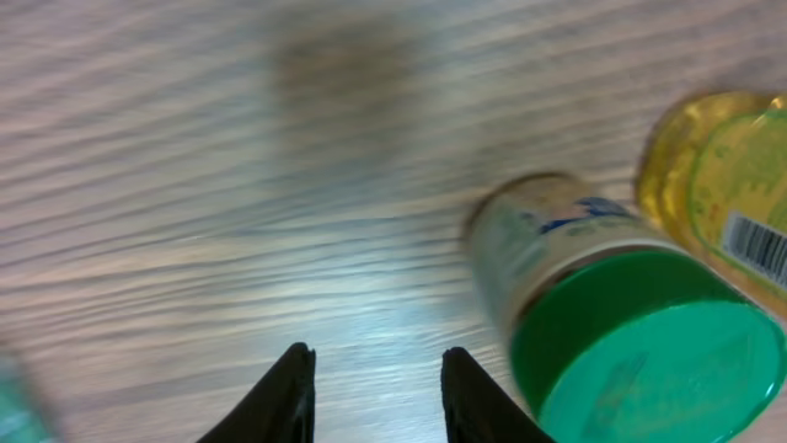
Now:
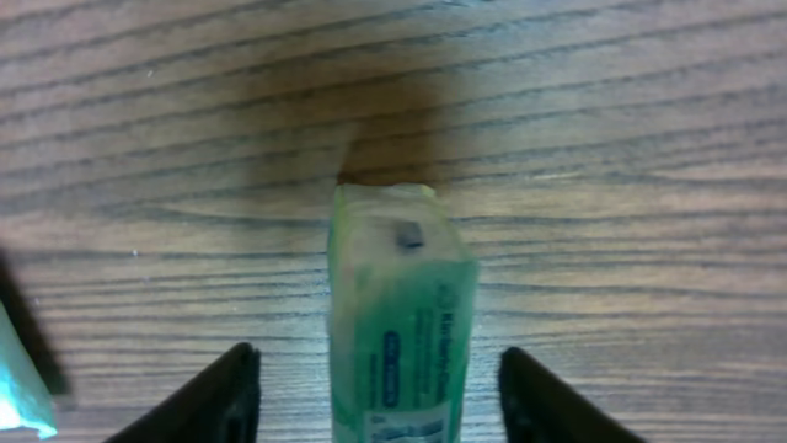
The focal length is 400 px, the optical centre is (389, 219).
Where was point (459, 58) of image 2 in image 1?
[79, 179]
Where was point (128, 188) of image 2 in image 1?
out of view
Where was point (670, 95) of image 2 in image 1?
[236, 183]
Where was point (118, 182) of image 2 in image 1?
out of view
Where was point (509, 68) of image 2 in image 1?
[117, 181]
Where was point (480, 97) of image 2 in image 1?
[106, 201]
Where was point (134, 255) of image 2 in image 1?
out of view
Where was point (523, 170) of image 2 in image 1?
[159, 240]
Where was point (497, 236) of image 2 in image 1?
[162, 282]
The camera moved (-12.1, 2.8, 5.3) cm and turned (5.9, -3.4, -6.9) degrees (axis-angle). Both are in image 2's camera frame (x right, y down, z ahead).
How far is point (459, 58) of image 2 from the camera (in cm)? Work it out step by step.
Same point in image 1: (79, 179)
Lens distortion: small
Corrected for the turn = (79, 179) rotated by (-5.9, 3.4, 6.9) degrees = (122, 187)
Shift in x = 122 − 459 = -337 px
Pixels from centre = 122 − 389 = -267 px
Depth = (focal length × move right − pixels from centre × move ahead) ÷ shift = (400 × (-12.1) − (-267) × 5.3) ÷ (-337) = (-4840 − (-1415.1)) ÷ (-337) = -3424.9 ÷ (-337) = 10.2 cm
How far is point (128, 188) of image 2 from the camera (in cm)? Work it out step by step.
Same point in image 1: out of view, so can't triangulate
Depth by eye ≈ 11.1 cm
